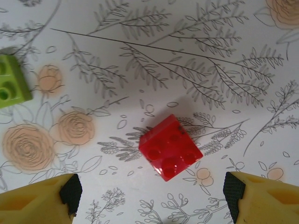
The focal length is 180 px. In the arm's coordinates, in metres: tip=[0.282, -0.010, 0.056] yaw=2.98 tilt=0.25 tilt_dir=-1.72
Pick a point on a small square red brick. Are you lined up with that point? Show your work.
Small square red brick: pixel (170, 146)
Going straight down, the gripper lands at: (152, 158)
Offset right in the image ≈ 0.012 m
Offset up in the image ≈ 0.008 m
Image right, in the arm's axes = (cos(yaw), sin(yaw)) = (cos(2.98), sin(2.98)) = (-0.987, 0.161)
Image up, in the arm's axes = (-sin(yaw), cos(yaw)) = (-0.161, -0.987)
Move = offset right × image right + offset up × image up = 0.012 × (-0.987, 0.161) + 0.008 × (-0.161, -0.987) = (-0.013, -0.006) m
Goal = tip + move = (0.282, -0.010) + (-0.013, -0.006) = (0.269, -0.016) m
Distance to move = √((-0.013)² + (-0.006)²) = 0.014 m
Lined up (within 0.02 m)? 0.014 < 0.02, so yes
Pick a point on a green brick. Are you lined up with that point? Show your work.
Green brick: pixel (11, 85)
Going straight down, the gripper lands at: (152, 158)
Offset right in the image ≈ -0.092 m
Offset up in the image ≈ 0.049 m
Image right, in the arm's axes = (cos(yaw), sin(yaw)) = (cos(2.98), sin(2.98)) = (-0.987, 0.161)
Image up, in the arm's axes = (-sin(yaw), cos(yaw)) = (-0.161, -0.987)
Move = offset right × image right + offset up × image up = -0.092 × (-0.987, 0.161) + 0.049 × (-0.161, -0.987) = (0.083, -0.063) m
Goal = tip + move = (0.282, -0.010) + (0.083, -0.063) = (0.365, -0.073) m
Distance to move = √(0.083² + (-0.063)²) = 0.104 m
Lined up (within 0.02 m)? 0.104 ≥ 0.02, so no
